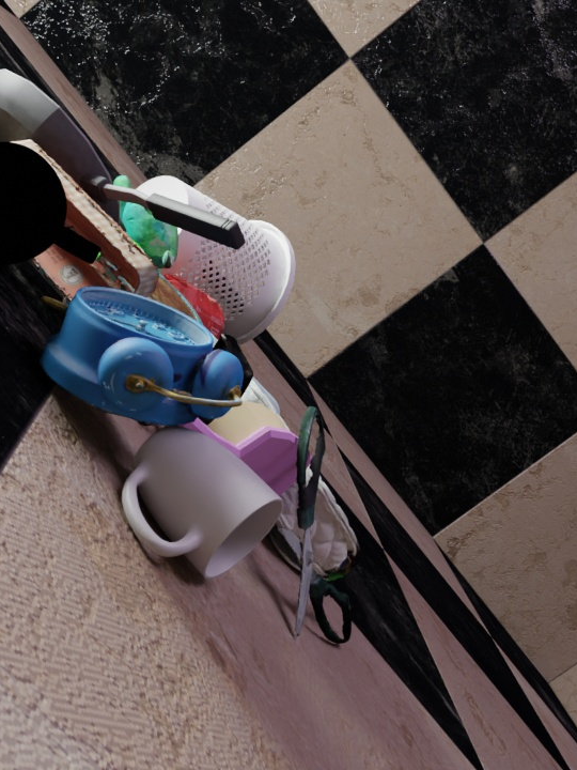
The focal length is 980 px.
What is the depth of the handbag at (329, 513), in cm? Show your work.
Opposite edges: (244, 393), (346, 572)
True size ≈ 20.8 cm
Size in pixels = √((346 - 244)² + (572 - 393)²) = 206 px
Depth = focal length · true size / size in pixels = 980 · 20.8 / 206 = 99.0 cm
